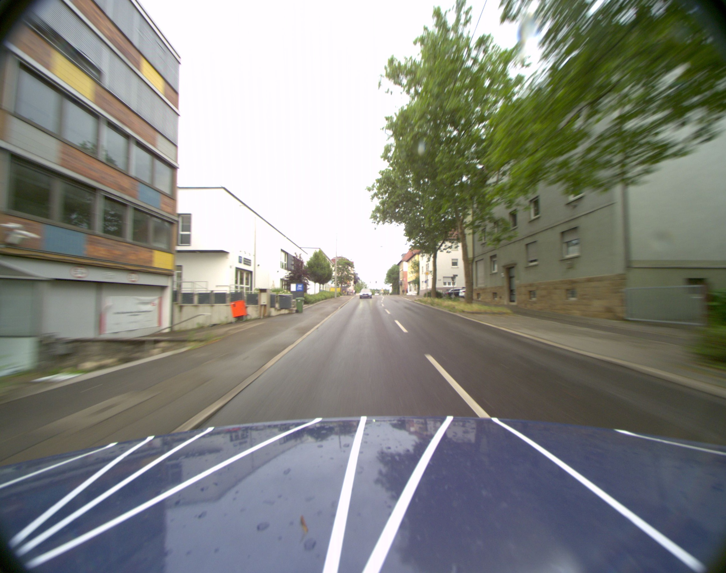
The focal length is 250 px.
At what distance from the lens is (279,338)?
27.4 ft

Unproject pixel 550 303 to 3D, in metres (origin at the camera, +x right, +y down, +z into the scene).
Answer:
(11.54, 0.90, 15.80)

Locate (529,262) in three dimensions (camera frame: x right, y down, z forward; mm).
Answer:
(11777, -1926, 18233)

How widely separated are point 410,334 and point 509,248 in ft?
52.8

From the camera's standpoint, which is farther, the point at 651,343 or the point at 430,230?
the point at 430,230

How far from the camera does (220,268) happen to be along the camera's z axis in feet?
74.8

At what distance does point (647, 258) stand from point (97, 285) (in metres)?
25.5

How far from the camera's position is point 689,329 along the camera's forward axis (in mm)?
9690

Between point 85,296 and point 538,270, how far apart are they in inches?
967

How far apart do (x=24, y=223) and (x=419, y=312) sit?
17.1 meters

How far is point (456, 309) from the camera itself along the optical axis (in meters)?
14.1

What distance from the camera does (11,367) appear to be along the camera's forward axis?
7540 millimetres

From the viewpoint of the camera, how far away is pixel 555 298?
15423 mm

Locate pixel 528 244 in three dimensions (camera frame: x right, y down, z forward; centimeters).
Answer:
(1162, -320, 1803)

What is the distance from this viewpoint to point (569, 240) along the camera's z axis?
14652 mm

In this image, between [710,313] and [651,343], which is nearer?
[651,343]

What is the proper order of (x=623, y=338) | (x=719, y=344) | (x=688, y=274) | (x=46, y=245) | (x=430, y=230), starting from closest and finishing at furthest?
(x=719, y=344) → (x=623, y=338) → (x=46, y=245) → (x=688, y=274) → (x=430, y=230)

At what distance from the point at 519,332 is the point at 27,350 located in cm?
1548

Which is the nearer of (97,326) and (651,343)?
(651,343)

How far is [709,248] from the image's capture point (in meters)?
11.5

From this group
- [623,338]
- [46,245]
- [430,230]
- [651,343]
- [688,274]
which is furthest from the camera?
[430,230]

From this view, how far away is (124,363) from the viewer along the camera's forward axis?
24.7 ft

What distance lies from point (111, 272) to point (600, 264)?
2329 cm
